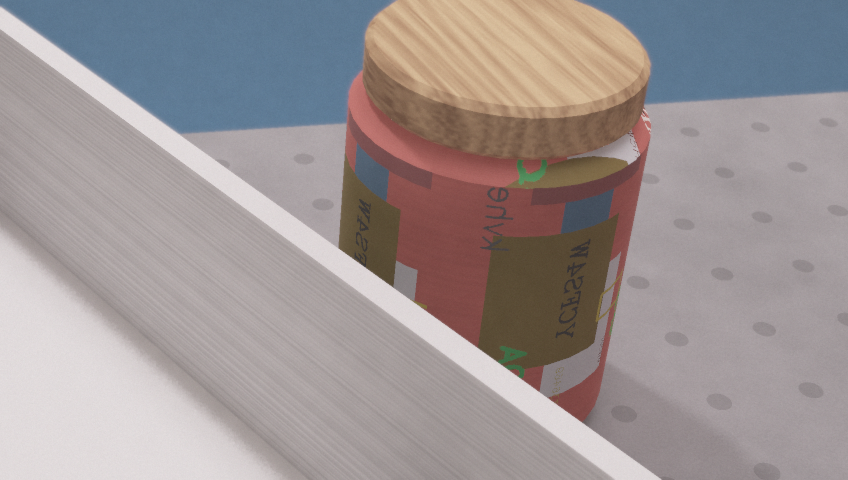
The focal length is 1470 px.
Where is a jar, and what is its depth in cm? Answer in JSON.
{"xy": [501, 176], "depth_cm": 36.5}
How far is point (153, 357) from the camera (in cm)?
44.1
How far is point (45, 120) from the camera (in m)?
0.451
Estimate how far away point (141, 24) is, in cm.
224.3
